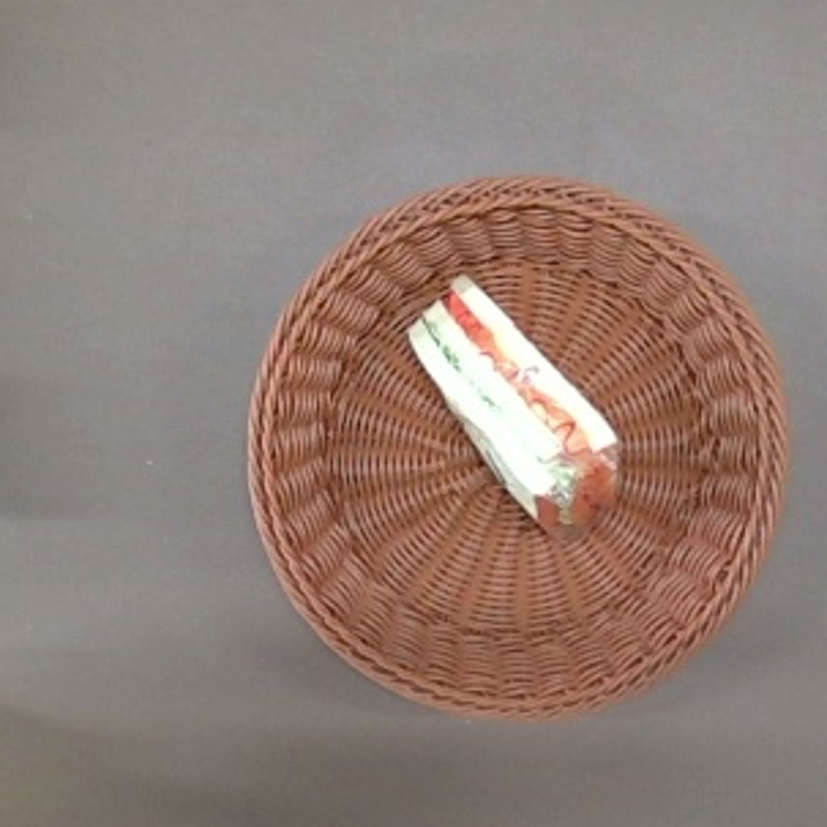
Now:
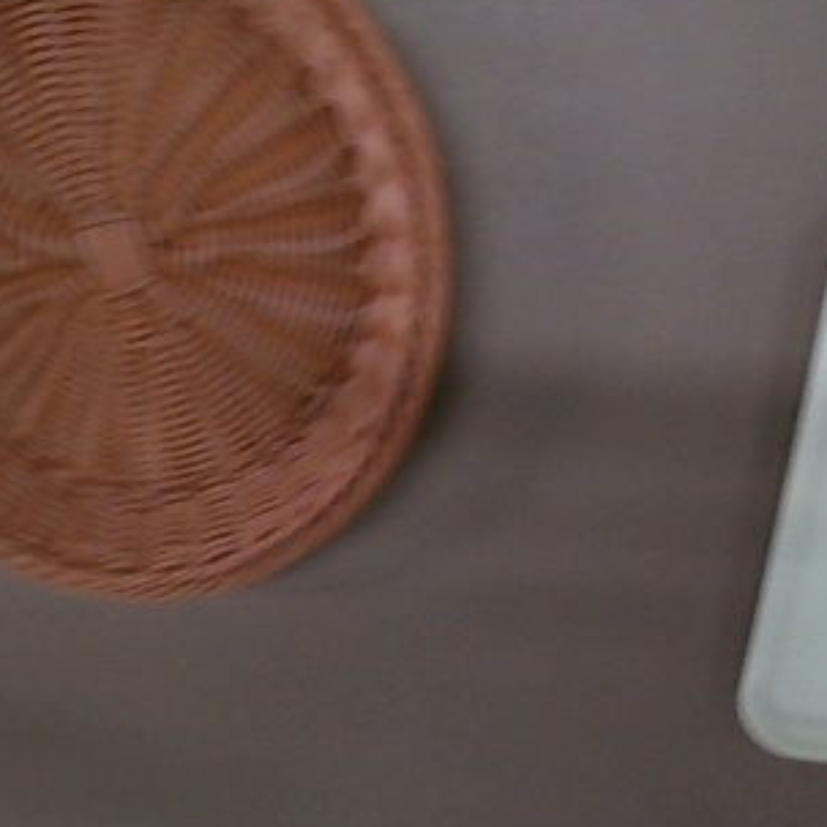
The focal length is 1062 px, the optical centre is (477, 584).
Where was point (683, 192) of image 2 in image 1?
out of view
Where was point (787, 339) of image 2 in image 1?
out of view
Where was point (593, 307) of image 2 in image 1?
out of view
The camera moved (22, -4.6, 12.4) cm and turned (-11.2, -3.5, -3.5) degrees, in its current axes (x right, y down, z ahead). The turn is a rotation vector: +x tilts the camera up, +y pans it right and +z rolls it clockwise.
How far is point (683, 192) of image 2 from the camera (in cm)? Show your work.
Match in image 1: out of view, so can't triangulate
Estimated depth: about 44.2 cm
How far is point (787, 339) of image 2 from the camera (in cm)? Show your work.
Match in image 1: out of view, so can't triangulate
Estimated depth: about 46.1 cm
